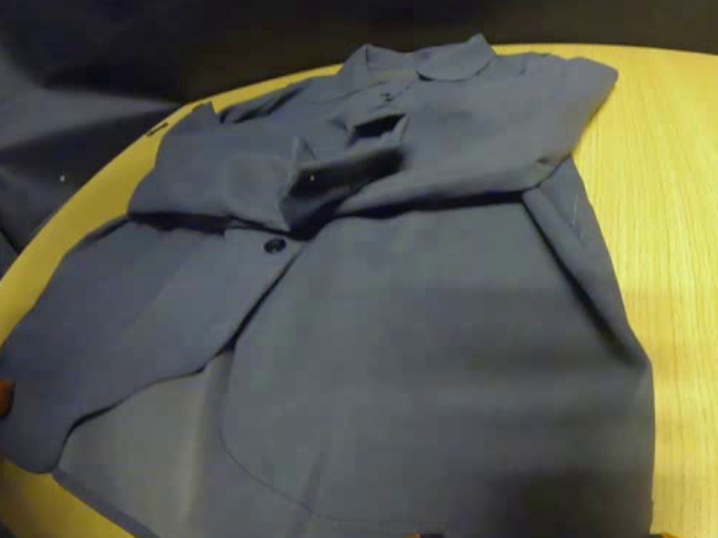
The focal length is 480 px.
Can you tell how far the point at x=606, y=127 is from the camera? Answer in m. Roughly is fine.
Answer: 0.33 meters
Please report the distance between the lens and the point at x=632, y=515. Answer in m. Roughly is fine.
Answer: 0.12 meters
Guess how far the point at x=518, y=363 is from the lens. Answer in m. Roughly is fine.
Answer: 0.18 meters
Camera-to-point at x=655, y=149 range? Answer in m. Roughly is fine.
Answer: 0.29 meters
depth of the point at x=307, y=114
Answer in m. Roughly is fine.
Answer: 0.52 meters
What's the range from the camera to the point at x=478, y=474? Answer in m. Roughly is fine.
Answer: 0.15 meters
